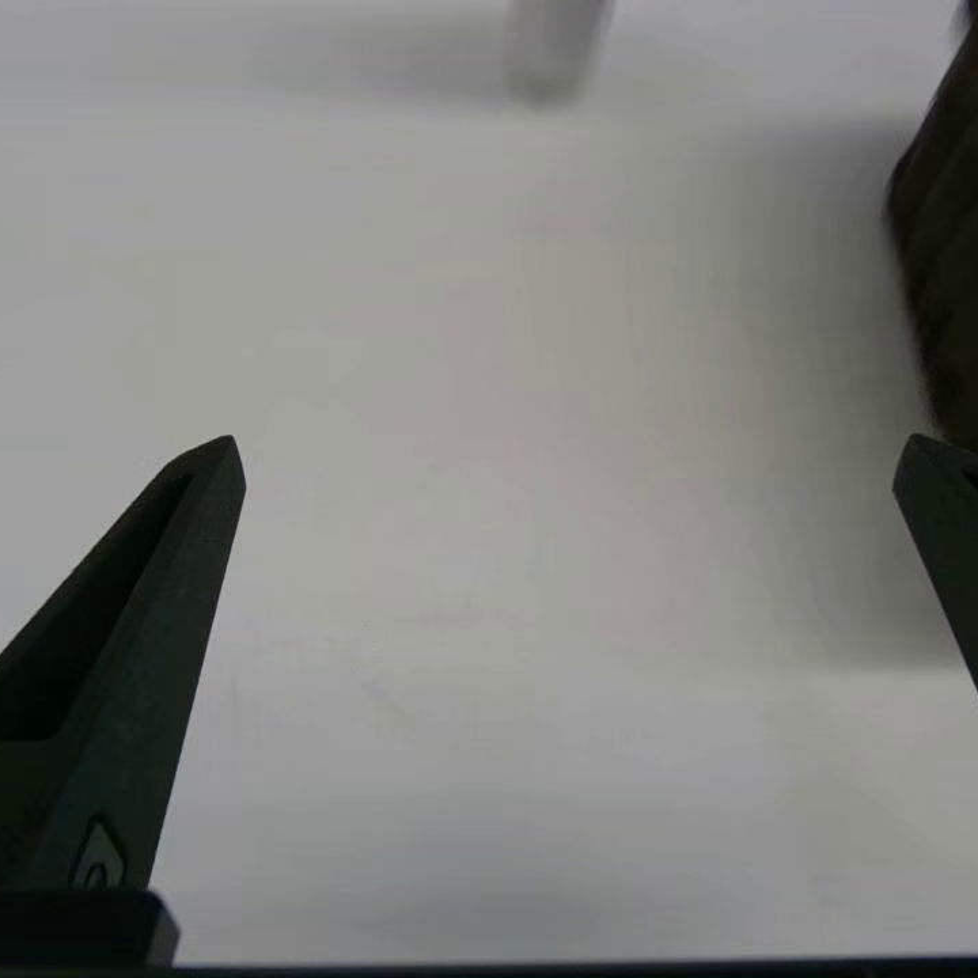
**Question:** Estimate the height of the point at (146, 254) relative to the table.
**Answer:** It's 0.0 inches up.

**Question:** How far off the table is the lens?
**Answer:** It's 11.3 inches up.

